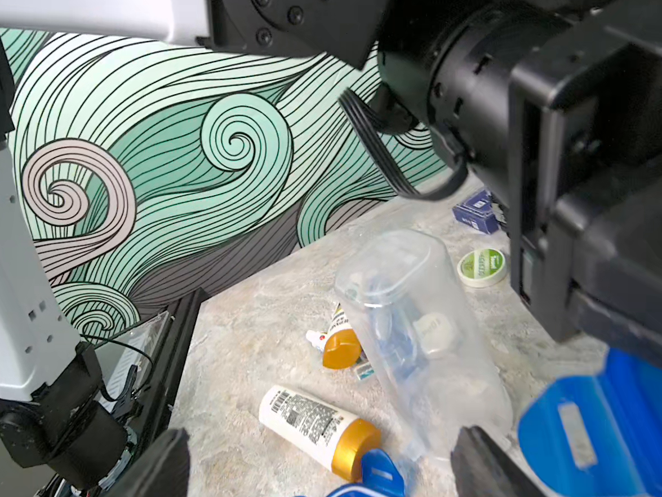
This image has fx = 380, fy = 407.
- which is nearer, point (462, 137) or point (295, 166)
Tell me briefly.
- Closer: point (462, 137)
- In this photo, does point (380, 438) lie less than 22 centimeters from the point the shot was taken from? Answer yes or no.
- No.
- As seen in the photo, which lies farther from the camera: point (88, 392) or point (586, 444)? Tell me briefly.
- That would be point (88, 392).
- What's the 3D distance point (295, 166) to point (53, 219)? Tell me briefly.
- Best guess: 40.9 centimeters.
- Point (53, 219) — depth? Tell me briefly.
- Its depth is about 60.5 centimeters.
